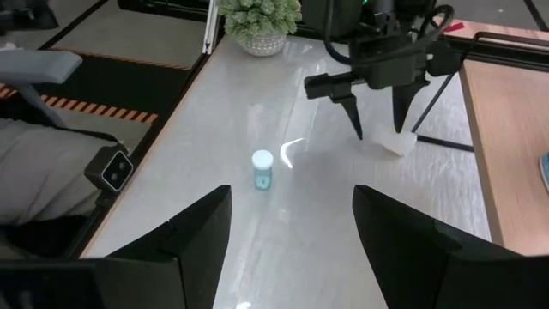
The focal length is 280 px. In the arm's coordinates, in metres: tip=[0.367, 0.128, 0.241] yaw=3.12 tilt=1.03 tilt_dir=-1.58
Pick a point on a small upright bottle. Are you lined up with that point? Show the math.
Small upright bottle: pixel (261, 170)
Going straight down, the gripper lands: below the picture
Offset right in the picture ≈ -0.029 m
Offset up in the picture ≈ 0.150 m
Picture right, in the arm's axes = (cos(yaw), sin(yaw)) = (cos(3.12), sin(3.12)) = (-1.000, 0.022)
Picture up, in the arm's axes = (-sin(yaw), cos(yaw)) = (-0.022, -1.000)
Move = offset right × picture right + offset up × picture up = -0.029 × (-1.000, 0.022) + 0.150 × (-0.022, -1.000) = (0.026, -0.151) m
Goal = tip + move = (0.367, 0.128) + (0.026, -0.151) = (0.393, -0.023) m
Length of the move = √(0.026² + (-0.151)²) = 0.153 m
Lined up (within 0.02 m)? 0.153 ≥ 0.02, so no
